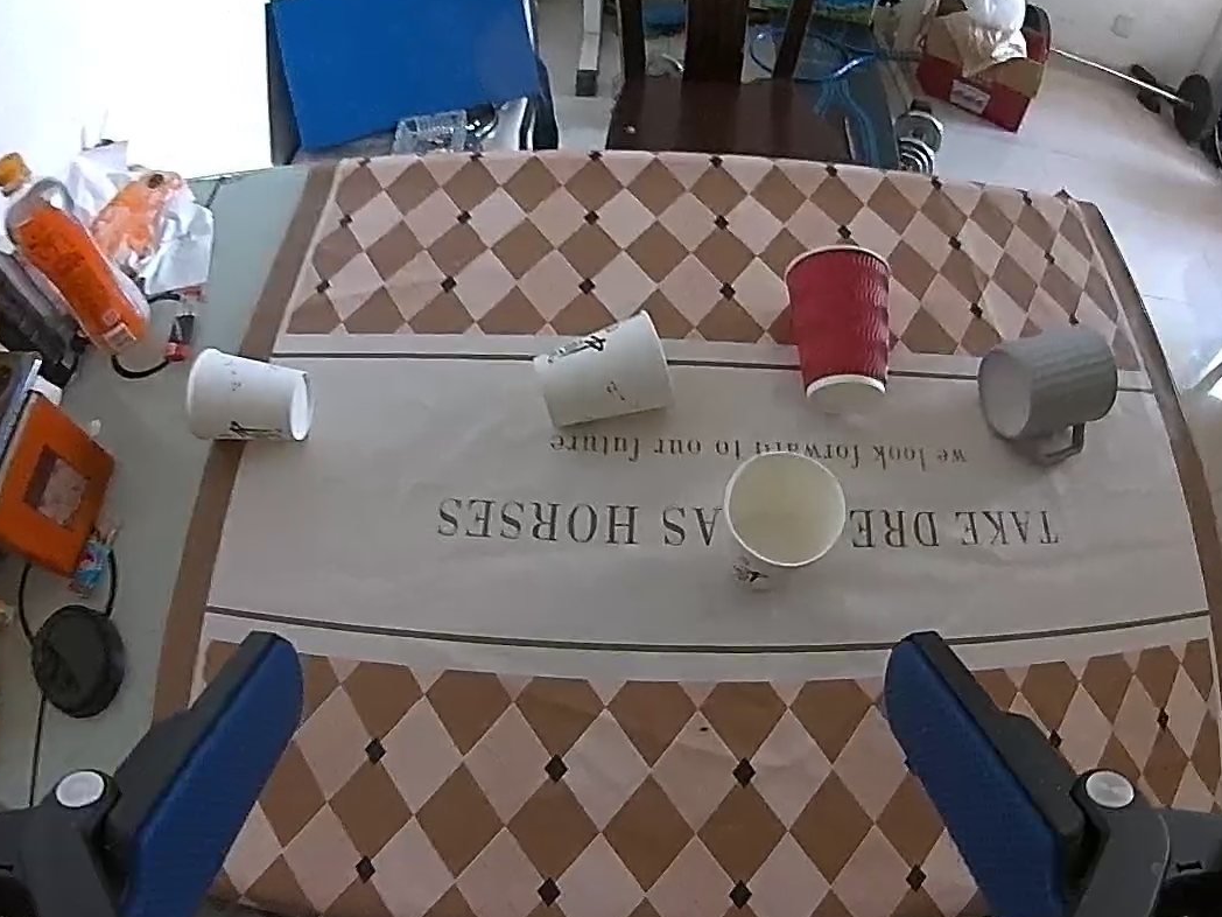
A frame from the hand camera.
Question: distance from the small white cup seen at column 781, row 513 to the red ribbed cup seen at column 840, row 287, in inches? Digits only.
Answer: 7.6

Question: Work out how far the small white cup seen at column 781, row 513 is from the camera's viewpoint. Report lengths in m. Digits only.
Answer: 0.447

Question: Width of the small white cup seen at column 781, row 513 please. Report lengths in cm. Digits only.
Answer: 8.0

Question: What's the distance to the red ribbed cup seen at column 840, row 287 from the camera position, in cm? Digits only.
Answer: 52.1

